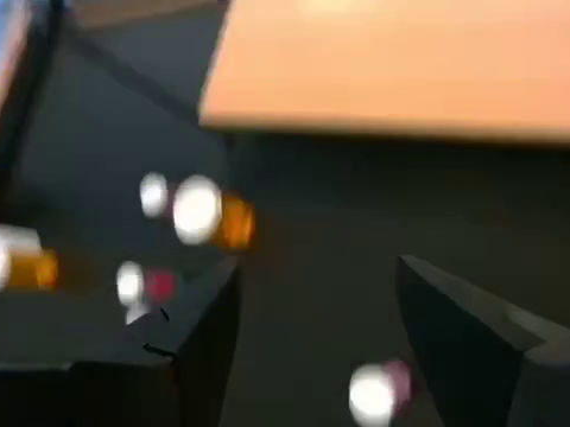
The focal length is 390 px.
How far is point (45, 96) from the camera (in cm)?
53.0
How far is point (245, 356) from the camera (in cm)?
31.2
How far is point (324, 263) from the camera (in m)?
0.303
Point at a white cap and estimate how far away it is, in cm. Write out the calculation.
Pixel: (196, 211)
Opposite edges: (173, 209), (221, 209)
Span in pixels = 221 - 173 = 48 px
Physical span ≈ 3.2 cm
Distance from the camera = focal length * physical span / span in pixels = 390 * 3.2 / 48 = 26.0 cm
